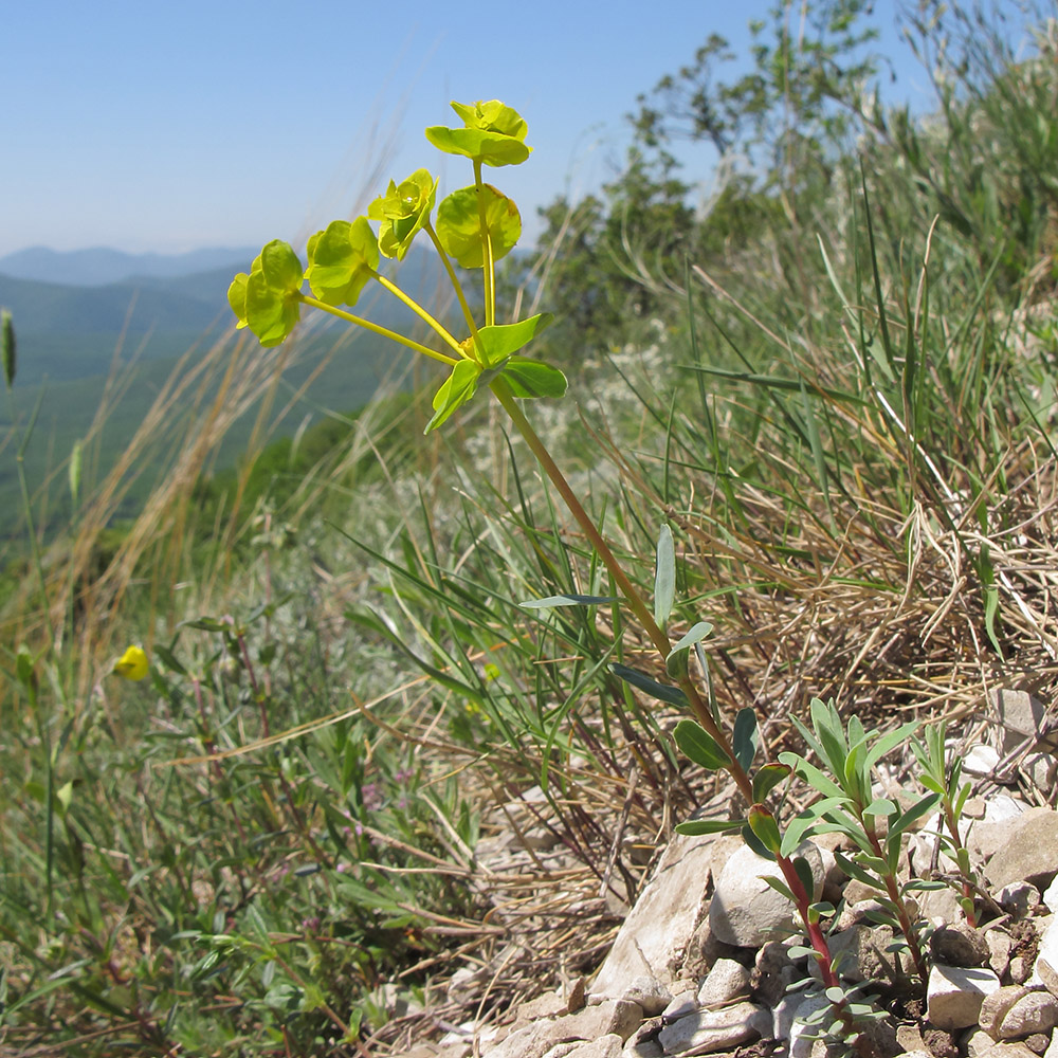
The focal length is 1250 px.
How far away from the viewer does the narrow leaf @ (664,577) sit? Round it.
Maybe 45 centimeters.
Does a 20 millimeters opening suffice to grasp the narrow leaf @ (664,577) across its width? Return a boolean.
true
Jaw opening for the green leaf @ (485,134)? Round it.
Approximately 2 centimeters.
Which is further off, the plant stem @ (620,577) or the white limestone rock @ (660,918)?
Probably the white limestone rock.
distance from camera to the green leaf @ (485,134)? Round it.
It's roughly 40 centimeters from the lens.
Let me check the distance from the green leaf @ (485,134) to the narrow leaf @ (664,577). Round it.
I'd say 16 centimeters.
